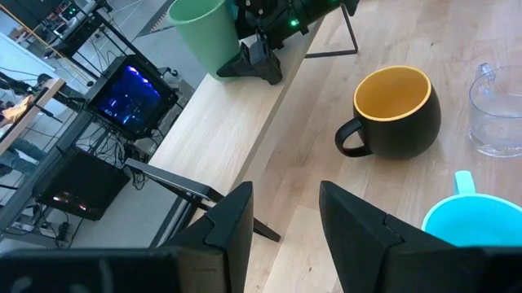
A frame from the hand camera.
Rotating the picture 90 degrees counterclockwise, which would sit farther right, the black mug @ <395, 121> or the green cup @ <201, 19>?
the black mug
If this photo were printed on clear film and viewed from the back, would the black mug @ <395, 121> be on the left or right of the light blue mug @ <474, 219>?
right
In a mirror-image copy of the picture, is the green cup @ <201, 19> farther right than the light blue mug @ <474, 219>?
yes
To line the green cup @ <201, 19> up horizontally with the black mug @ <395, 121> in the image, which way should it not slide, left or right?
left
